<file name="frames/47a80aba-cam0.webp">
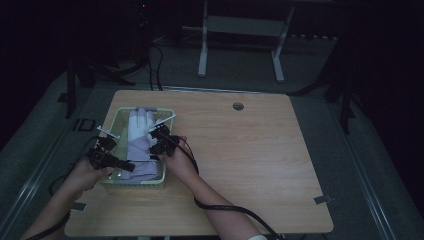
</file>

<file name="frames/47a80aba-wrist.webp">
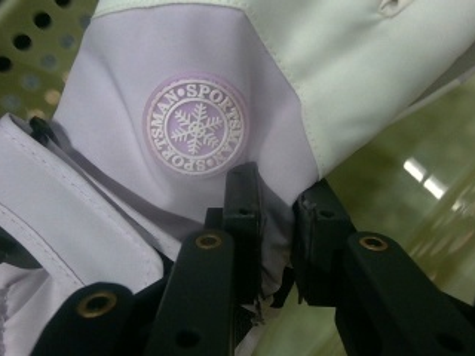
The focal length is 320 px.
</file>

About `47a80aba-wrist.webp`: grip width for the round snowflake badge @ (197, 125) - 2.8 cm
